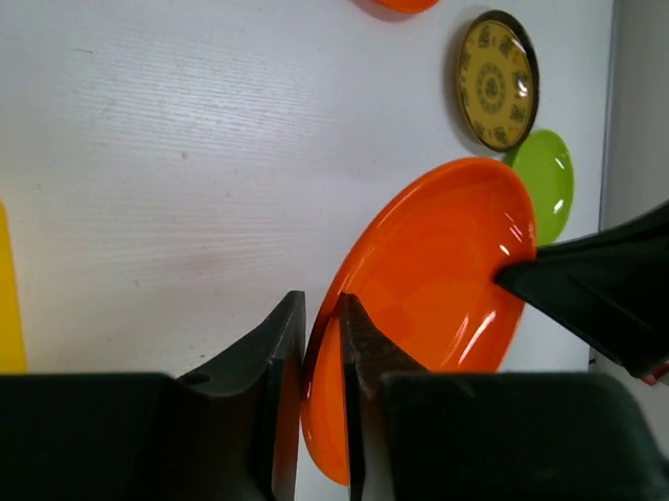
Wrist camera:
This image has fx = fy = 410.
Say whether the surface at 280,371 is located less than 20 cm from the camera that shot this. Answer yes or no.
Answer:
yes
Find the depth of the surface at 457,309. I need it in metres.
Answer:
0.213 m
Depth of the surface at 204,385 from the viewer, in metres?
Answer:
0.069 m
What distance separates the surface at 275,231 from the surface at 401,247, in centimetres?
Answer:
16.8 cm
